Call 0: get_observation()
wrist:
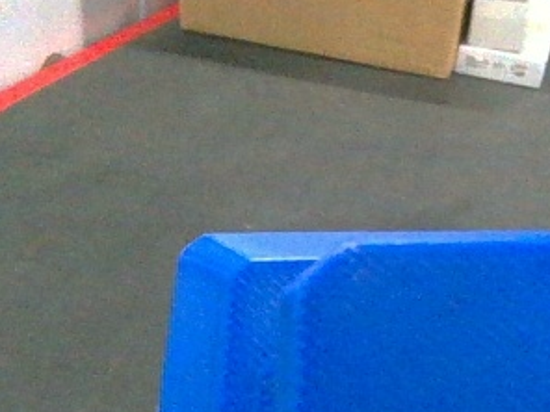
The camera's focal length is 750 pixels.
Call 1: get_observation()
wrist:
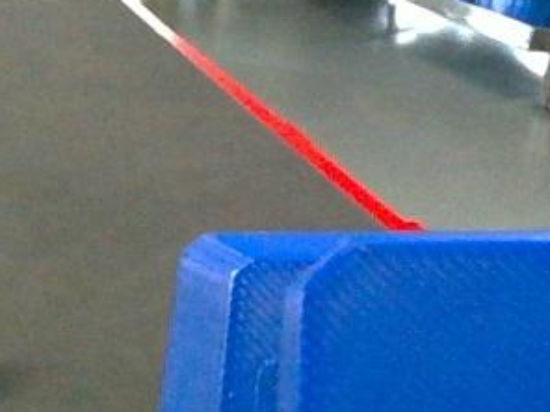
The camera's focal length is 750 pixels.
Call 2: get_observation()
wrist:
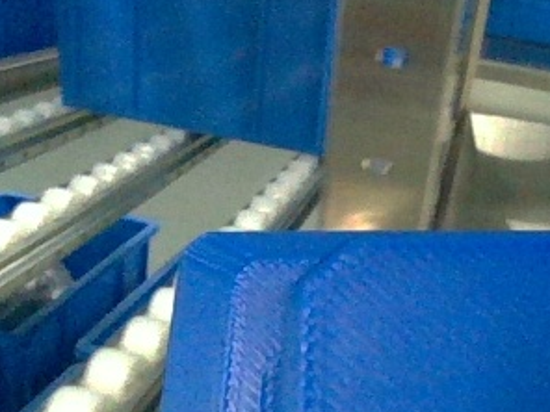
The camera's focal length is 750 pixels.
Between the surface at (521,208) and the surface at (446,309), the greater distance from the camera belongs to the surface at (521,208).
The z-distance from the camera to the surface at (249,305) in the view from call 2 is 6.7 cm.
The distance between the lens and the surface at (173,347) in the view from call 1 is 7.1 cm.
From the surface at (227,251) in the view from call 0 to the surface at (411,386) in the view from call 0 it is 2.1 cm.
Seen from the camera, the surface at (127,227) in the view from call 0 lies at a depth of 73.3 cm.
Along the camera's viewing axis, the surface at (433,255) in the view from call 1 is 6.6 cm out.
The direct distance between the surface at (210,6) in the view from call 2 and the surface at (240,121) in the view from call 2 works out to 11.1 cm.
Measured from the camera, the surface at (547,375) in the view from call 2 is 6.0 cm away.
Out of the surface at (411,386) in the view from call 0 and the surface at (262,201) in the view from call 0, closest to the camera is the surface at (411,386) in the view from call 0.
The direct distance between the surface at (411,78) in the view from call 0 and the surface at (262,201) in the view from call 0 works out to 49.5 cm.
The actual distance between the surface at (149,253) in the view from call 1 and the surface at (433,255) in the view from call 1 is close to 62.8 cm.
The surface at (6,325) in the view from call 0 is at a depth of 59.0 cm.
